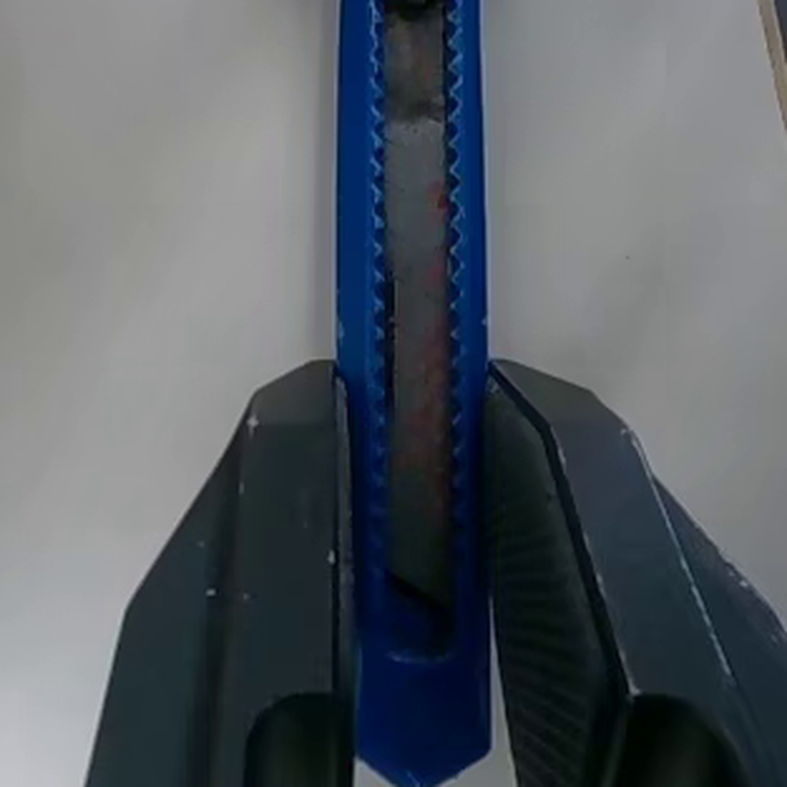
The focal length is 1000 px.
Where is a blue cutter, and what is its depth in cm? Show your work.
Position in the image: (413, 204)
Opposite edges: (338, 259), (483, 258)
Apparent size = sqrt((483 - 338)^2 + (259 - 258)^2) = 145 px
Physical size: about 1.4 cm
Depth = focal length * physical size / apparent size = 1000 * 1.4 / 145 = 9.7 cm
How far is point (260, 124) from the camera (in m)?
0.11
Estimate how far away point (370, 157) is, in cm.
9.9
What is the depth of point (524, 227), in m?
0.11
